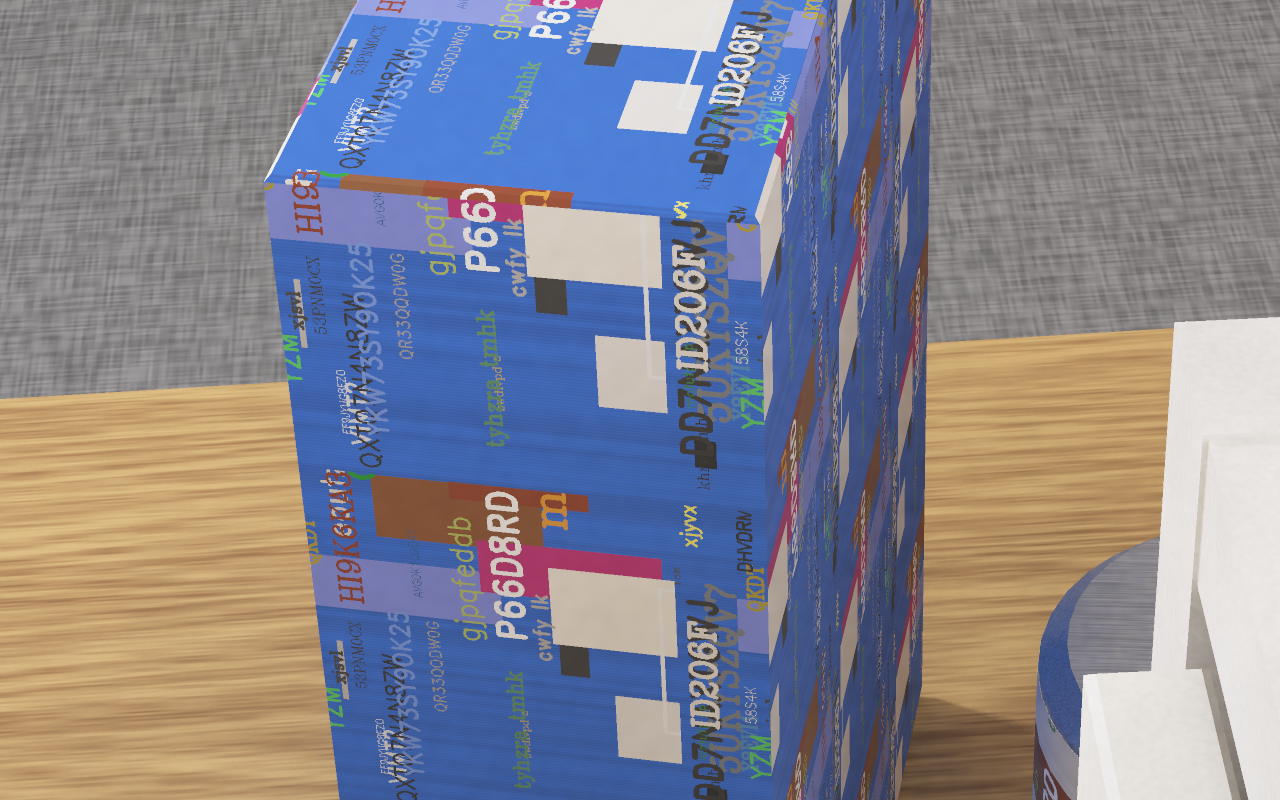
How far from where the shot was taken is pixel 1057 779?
511 millimetres

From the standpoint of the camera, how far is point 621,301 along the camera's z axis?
1.464 feet

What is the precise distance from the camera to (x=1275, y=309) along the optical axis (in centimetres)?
202.6

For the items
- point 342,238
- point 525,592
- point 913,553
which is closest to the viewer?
point 342,238

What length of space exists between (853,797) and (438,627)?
126 mm

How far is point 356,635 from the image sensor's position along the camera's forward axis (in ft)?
1.610

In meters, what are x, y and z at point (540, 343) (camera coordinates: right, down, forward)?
(-0.013, -0.007, 0.453)

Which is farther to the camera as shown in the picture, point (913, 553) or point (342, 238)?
point (913, 553)

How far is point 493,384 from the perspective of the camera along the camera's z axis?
459 millimetres

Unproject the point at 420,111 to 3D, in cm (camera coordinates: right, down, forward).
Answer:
(-2.8, -3.7, 45.6)

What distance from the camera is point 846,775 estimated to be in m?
0.578

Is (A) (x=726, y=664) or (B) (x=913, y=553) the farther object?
(B) (x=913, y=553)

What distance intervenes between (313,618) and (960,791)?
0.137 metres

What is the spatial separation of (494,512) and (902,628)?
184 millimetres

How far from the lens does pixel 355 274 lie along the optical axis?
1.484 ft

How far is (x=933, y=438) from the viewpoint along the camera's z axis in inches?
29.55

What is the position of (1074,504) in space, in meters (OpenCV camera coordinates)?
(0.089, 0.022, 0.731)

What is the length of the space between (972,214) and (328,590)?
1.650 metres

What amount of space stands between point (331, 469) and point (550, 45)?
0.063 m

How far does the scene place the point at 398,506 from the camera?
18.69 inches

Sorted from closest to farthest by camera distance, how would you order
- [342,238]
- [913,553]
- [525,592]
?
[342,238]
[525,592]
[913,553]

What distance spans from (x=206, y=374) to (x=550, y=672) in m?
1.547
